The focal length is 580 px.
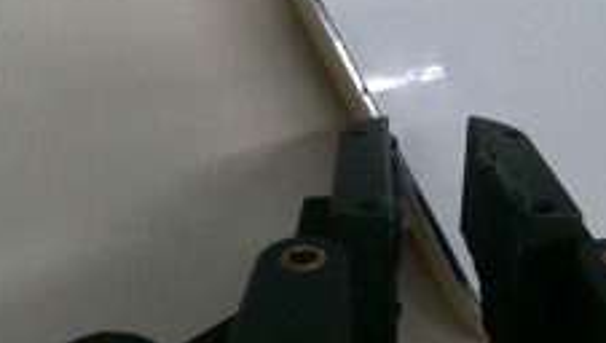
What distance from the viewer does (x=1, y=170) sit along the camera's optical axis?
11.2 centimetres

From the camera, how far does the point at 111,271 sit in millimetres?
110

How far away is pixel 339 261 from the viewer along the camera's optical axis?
0.07 m

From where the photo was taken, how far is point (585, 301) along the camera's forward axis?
0.212 ft

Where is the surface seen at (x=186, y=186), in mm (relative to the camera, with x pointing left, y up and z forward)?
(23, -3, 120)

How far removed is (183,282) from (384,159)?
48mm

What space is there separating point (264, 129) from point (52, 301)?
51mm

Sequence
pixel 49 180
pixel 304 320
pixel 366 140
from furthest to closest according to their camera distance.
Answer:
pixel 49 180 → pixel 366 140 → pixel 304 320

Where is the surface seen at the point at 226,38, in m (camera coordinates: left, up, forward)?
(0.017, 0.031, 0.135)

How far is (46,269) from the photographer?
0.11 m

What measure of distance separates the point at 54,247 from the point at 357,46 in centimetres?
8.1

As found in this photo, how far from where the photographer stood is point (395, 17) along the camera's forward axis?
15.3cm

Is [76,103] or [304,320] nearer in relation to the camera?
[304,320]

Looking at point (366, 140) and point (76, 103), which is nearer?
point (366, 140)

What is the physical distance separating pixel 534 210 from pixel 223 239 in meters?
0.06

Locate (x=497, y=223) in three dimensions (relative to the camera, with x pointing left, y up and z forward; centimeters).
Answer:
(-2.8, -0.7, 8.1)

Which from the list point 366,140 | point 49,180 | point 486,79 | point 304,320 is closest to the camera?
point 304,320

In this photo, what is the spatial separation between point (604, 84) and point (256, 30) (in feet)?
0.35

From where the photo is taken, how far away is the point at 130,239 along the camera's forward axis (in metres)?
0.11

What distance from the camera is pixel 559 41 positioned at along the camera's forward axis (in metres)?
0.17

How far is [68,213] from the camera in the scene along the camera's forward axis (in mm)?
112

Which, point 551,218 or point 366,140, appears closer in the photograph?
point 551,218
